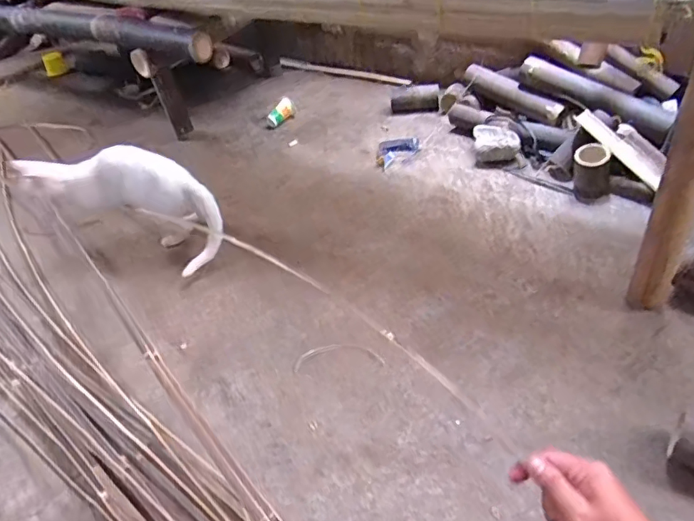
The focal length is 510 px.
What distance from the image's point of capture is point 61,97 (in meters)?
2.08

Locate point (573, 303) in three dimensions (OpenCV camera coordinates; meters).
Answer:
(0.418, 0.079, 0.933)

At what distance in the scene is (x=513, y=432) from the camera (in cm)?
77.1

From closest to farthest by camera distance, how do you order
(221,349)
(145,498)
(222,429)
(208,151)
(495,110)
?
(145,498) → (222,429) → (221,349) → (495,110) → (208,151)

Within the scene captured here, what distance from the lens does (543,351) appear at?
0.87m

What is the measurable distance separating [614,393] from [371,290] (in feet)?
1.56

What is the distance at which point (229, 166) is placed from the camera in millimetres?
1569

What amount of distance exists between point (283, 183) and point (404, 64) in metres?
0.68

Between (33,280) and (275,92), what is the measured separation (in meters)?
1.12

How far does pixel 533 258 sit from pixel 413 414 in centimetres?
44.2

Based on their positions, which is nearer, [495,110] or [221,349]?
[221,349]

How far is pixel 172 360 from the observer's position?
99.3 centimetres

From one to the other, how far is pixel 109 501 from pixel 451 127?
1.25 meters

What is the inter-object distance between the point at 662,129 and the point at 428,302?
2.473 feet

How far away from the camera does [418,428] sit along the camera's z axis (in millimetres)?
804

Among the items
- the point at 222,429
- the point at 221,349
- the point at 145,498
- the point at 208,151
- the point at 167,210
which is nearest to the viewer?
the point at 145,498

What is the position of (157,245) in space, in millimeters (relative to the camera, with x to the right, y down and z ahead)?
(-479, -39, 1276)

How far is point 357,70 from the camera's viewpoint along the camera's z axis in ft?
6.34

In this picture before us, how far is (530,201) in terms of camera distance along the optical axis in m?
1.19

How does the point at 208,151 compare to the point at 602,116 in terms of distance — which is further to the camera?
the point at 208,151

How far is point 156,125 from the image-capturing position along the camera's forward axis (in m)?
1.76

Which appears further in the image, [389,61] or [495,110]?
[389,61]

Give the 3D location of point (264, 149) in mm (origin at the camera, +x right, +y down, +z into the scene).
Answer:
(-263, -353, 1614)
